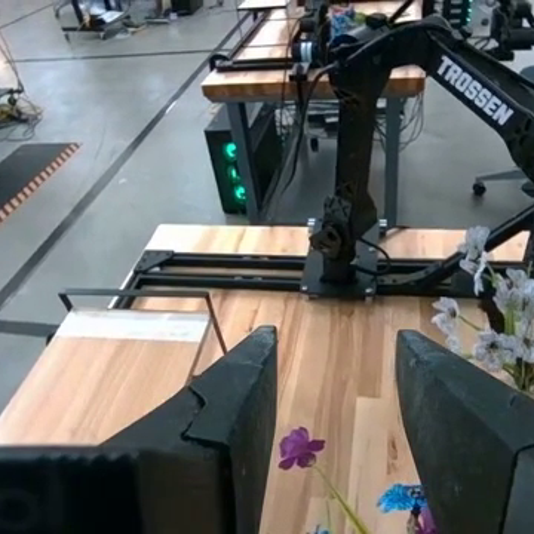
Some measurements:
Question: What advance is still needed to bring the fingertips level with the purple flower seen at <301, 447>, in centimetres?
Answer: 19.1 centimetres.

